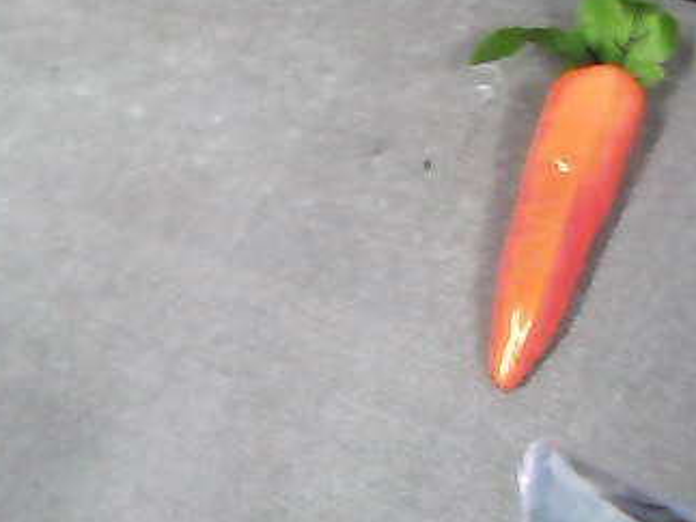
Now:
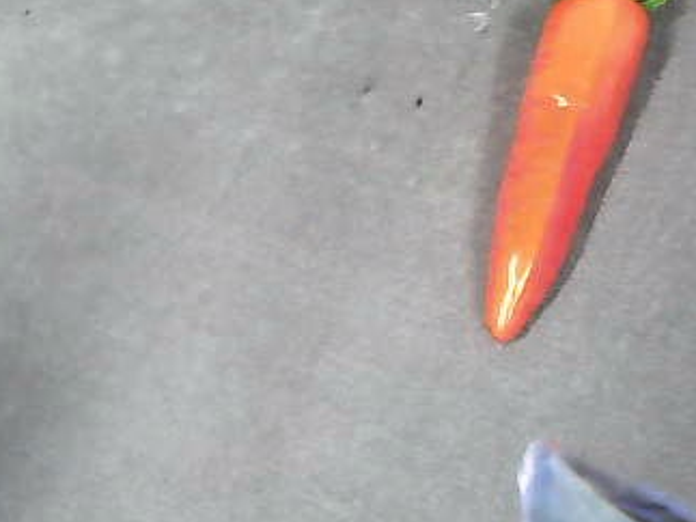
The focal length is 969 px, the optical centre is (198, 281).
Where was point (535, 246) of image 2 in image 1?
[536, 301]
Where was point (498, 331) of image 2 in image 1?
[500, 379]
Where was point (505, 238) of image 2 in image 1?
[508, 292]
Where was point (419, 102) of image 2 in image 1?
[427, 165]
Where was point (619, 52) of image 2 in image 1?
[616, 125]
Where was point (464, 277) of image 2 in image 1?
[468, 328]
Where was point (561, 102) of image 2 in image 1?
[562, 167]
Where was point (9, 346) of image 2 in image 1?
[27, 380]
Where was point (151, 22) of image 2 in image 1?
[174, 82]
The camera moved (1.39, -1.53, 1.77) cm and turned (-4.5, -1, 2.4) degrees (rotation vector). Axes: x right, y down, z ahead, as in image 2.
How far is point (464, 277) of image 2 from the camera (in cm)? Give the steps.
In image 1: (468, 328)
Lens distortion: small
Corrected for the turn = (468, 328) rotated by (4.5, 1, -2.4) degrees = (486, 240)
Parallax in y = 240 - 277 = -37 px
Pixels from centre = 240 - 281 = -41 px
Depth = (focal length * move down - pixels from centre * move ahead) / parallax = (969 * (-1.53) - (-41) * 1.77) / (-37) = (-1482.57 - (-72.57)) / (-37) = -1410 / (-37) = 38.1 cm
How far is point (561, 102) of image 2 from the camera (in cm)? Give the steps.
In image 1: (562, 167)
Lens distortion: small
Corrected for the turn = (562, 167) rotated by (4.5, 1, -2.4) degrees = (580, 72)
Parallax in y = 72 - 102 = -30 px
Pixels from centre = 72 - 281 = -209 px
Depth = (focal length * move down - pixels from centre * move ahead) / parallax = (969 * (-1.53) - (-209) * 1.77) / (-30) = (-1482.57 - (-369.93)) / (-30) = -1112.64 / (-30) = 37.1 cm
